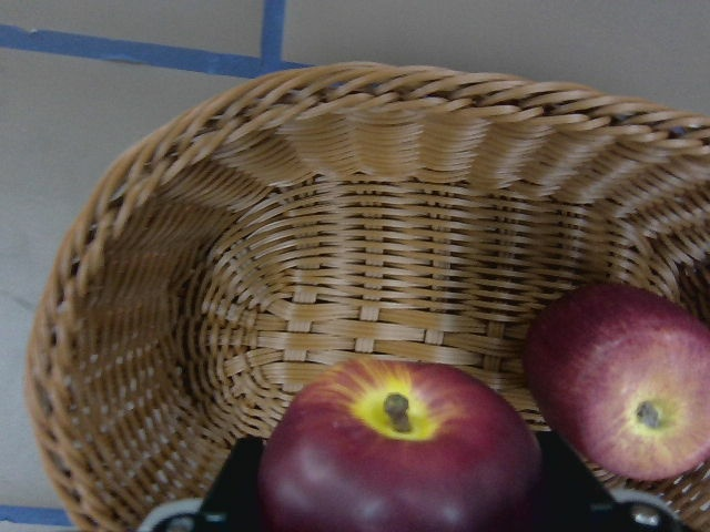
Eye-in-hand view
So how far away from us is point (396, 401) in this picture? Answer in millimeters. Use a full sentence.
The distance from the camera to point (396, 401) is 152 millimeters.

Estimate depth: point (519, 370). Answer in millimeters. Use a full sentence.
Looking through the camera, point (519, 370) is about 265 millimeters away.

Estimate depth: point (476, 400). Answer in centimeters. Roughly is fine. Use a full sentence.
The camera sees point (476, 400) at a depth of 15 centimeters.

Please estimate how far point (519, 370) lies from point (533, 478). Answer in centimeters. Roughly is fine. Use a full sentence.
Point (519, 370) and point (533, 478) sit about 13 centimeters from each other.

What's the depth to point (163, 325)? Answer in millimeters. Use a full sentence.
Point (163, 325) has a depth from the camera of 245 millimeters.

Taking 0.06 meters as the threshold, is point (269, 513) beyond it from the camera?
Yes

